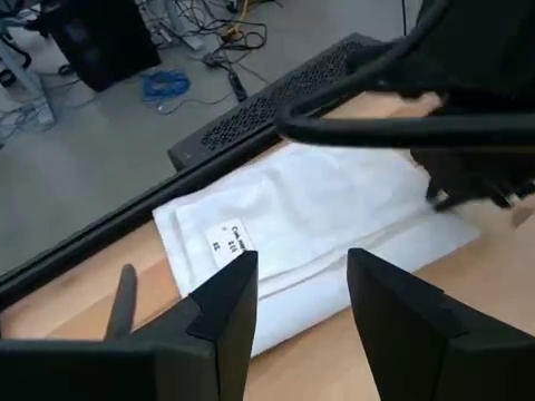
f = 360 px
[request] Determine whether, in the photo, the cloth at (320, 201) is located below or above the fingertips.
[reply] above
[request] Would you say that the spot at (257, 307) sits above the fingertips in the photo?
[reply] no
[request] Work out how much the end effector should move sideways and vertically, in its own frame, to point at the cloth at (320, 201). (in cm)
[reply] right: 3.7, down: 6.0
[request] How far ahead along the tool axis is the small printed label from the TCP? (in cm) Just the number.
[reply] 21.3
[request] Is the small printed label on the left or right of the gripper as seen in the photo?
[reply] left
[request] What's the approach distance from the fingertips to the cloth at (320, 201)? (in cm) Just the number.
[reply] 23.0
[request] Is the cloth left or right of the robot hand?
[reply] right
